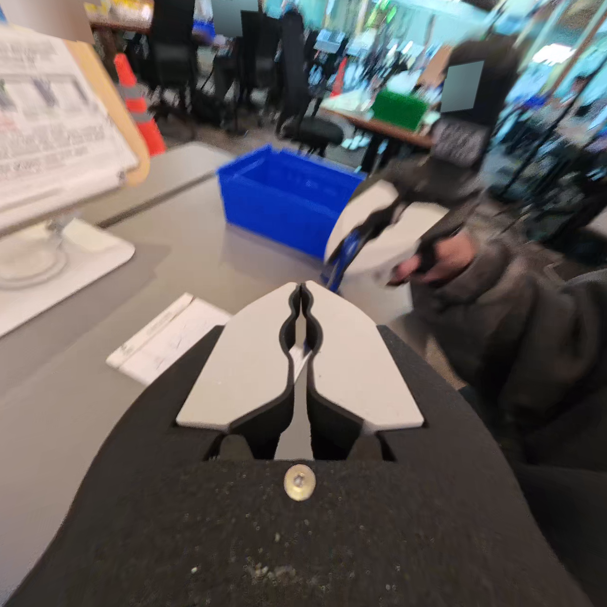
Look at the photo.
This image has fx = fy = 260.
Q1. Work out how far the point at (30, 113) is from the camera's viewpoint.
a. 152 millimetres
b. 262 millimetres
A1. b. 262 millimetres

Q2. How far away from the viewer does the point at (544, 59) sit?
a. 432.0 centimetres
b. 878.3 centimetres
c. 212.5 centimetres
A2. a. 432.0 centimetres

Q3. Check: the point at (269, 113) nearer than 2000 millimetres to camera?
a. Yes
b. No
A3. b. No

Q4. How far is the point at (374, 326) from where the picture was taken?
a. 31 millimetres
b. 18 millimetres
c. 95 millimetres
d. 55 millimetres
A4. c. 95 millimetres

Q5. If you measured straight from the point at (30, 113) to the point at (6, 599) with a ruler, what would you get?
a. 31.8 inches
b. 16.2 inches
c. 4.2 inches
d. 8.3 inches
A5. b. 16.2 inches

